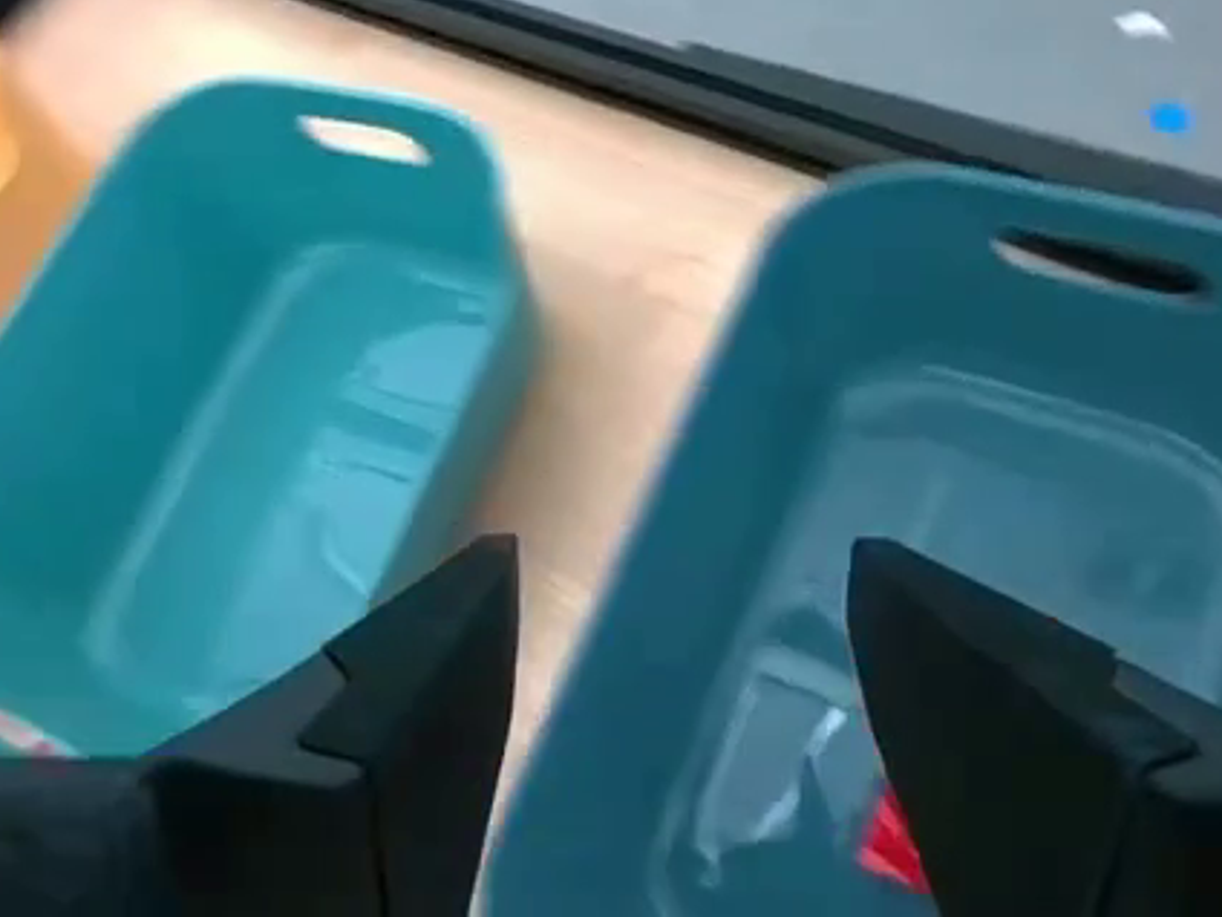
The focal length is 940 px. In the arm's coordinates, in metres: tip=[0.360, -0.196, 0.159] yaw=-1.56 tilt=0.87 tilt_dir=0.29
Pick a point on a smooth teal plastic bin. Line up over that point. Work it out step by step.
Smooth teal plastic bin: at (197, 474)
Where the gripper would land: (826, 735)
Offset right in the image ≈ -0.213 m
Offset up in the image ≈ 0.097 m
Image right, in the arm's axes = (cos(yaw), sin(yaw)) = (cos(-1.56), sin(-1.56)) = (0.011, -1.000)
Image up, in the arm's axes = (-sin(yaw), cos(yaw)) = (1.000, 0.011)
Move = offset right × image right + offset up × image up = -0.213 × (0.011, -1.000) + 0.097 × (1.000, 0.011) = (0.095, 0.214) m
Target = tip + move = (0.360, -0.196) + (0.095, 0.214) = (0.455, 0.018) m
Length of the move = √(0.095² + 0.214²) = 0.234 m
Lined up before moving (within 0.02 m)? 0.234 ≥ 0.02, so no
